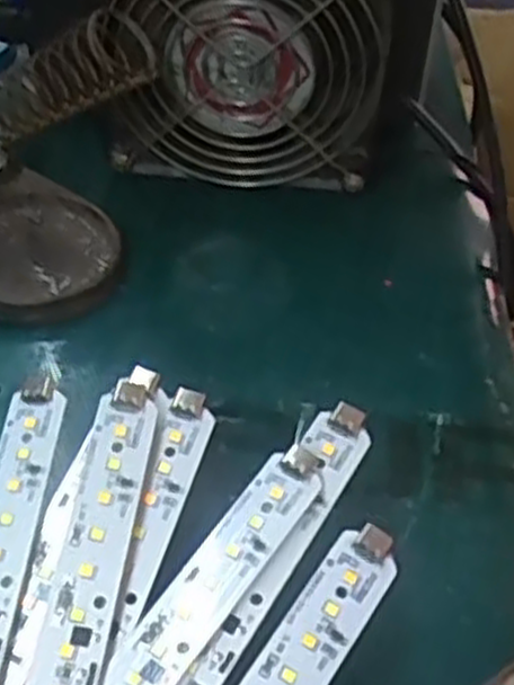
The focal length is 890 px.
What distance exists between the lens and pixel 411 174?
39.5 centimetres

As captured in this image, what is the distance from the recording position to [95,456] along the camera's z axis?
0.247 meters

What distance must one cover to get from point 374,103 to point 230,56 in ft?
0.198

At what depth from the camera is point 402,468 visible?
0.973 feet

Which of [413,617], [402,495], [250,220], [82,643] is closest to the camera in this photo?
[82,643]

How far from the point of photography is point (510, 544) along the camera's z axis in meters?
0.278

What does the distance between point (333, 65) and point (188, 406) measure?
0.161 meters

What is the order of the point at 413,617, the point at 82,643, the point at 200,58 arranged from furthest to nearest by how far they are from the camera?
the point at 200,58 → the point at 413,617 → the point at 82,643

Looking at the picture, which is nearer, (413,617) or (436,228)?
(413,617)

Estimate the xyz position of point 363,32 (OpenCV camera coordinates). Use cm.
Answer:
(4.0, -11.7, 33.3)

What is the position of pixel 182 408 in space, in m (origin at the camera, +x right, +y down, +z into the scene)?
(-0.022, 0.019, 0.261)

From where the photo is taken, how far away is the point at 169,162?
0.389 m

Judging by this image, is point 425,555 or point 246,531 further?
point 425,555

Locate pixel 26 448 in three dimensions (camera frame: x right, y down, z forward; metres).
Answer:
(-0.066, 0.031, 0.254)

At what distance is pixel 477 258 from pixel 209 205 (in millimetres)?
116

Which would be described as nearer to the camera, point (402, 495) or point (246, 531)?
point (246, 531)

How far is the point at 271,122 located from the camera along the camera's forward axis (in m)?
0.369

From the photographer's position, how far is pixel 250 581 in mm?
233

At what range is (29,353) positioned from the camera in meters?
0.321

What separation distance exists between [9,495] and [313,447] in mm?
87

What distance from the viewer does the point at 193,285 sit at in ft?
1.156

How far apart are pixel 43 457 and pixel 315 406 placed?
0.103 meters

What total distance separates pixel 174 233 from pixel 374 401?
11.9 cm
